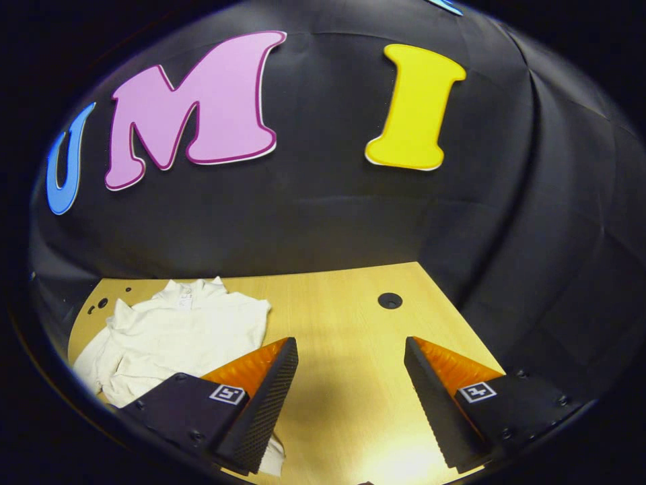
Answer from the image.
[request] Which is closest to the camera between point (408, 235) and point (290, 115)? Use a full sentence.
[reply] Between point (408, 235) and point (290, 115), the one that comes first in depth is point (290, 115).
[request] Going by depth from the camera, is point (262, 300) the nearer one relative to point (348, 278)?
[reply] yes
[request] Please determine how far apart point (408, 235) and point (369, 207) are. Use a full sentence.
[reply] Point (369, 207) lies at a distance from point (408, 235) of about 142 millimetres.
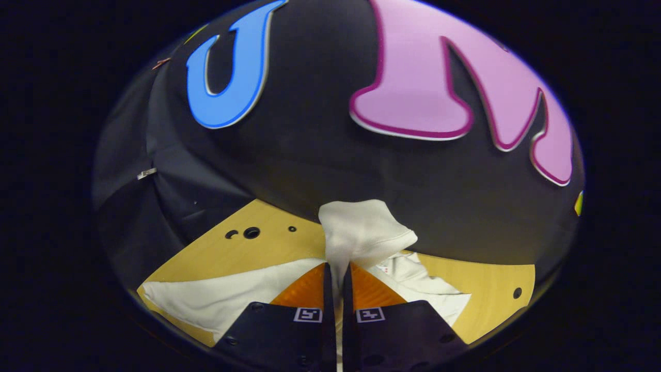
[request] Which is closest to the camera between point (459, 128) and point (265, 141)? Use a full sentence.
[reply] Between point (459, 128) and point (265, 141), the one that comes first in depth is point (459, 128).
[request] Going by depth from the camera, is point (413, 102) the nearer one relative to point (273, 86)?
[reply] yes
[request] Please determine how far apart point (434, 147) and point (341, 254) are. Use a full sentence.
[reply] Point (341, 254) lies at a distance from point (434, 147) of about 165 millimetres.
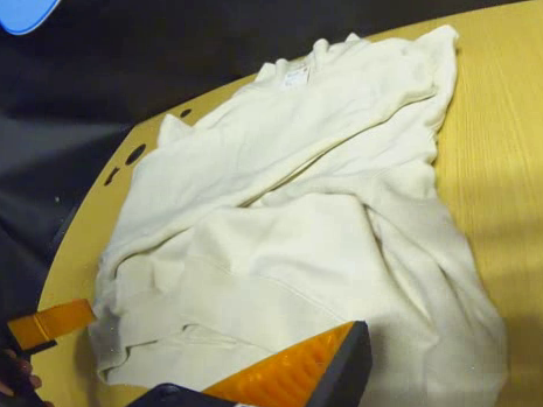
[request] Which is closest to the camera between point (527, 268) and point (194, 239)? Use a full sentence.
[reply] Between point (527, 268) and point (194, 239), the one that comes first in depth is point (527, 268).
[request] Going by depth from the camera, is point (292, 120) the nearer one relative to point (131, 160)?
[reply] yes
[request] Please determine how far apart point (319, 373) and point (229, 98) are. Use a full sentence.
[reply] Point (229, 98) lies at a distance from point (319, 373) of about 533 millimetres.
